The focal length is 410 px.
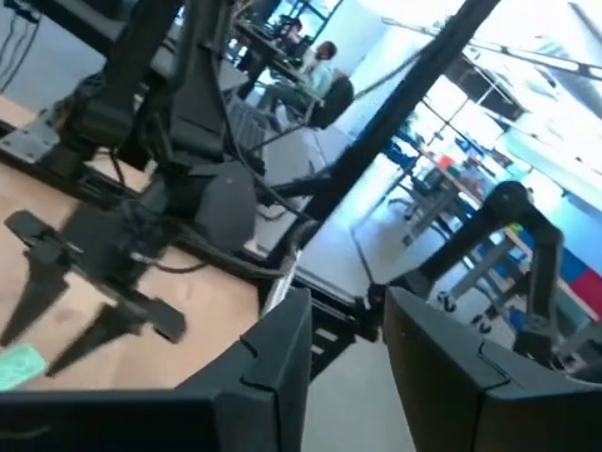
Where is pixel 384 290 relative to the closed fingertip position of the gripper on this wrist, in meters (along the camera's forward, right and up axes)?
(0.675, 0.150, -0.105)

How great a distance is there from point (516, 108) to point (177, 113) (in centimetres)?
525.3

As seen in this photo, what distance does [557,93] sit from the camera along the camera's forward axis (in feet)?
14.921

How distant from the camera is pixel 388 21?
15.014 ft

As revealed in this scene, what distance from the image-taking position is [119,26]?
3.008 ft

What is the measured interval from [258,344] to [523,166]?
5502mm

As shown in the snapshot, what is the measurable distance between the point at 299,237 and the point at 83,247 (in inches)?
15.82

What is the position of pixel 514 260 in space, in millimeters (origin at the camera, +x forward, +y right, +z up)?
(3707, 1980, -319)

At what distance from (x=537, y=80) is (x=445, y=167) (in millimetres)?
1397

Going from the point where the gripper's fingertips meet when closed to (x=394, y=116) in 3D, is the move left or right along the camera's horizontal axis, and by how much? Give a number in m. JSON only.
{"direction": "right", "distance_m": 0.127}

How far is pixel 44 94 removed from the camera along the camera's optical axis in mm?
2385

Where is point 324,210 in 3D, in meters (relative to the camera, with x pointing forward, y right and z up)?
(0.658, 0.038, 0.025)

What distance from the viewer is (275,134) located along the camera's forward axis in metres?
1.258

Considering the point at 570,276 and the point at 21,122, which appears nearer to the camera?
the point at 21,122

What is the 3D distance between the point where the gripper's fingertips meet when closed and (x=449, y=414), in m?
0.046

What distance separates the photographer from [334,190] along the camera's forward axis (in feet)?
2.114

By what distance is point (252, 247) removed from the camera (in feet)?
2.597

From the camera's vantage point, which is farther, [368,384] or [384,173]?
[384,173]

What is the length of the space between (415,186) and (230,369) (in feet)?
16.403

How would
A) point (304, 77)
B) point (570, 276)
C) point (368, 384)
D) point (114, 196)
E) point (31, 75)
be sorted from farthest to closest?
point (304, 77), point (570, 276), point (31, 75), point (368, 384), point (114, 196)

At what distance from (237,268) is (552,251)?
0.578m

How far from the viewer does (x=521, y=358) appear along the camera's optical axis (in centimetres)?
6.6

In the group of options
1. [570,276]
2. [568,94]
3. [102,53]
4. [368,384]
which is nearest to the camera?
[102,53]

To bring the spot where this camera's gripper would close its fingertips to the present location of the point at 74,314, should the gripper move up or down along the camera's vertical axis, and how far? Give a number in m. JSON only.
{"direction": "down", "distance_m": 0.078}

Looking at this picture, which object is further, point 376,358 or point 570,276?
point 570,276

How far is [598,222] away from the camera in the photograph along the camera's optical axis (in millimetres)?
4375

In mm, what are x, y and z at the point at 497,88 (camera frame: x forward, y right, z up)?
(4703, 2299, 1607)
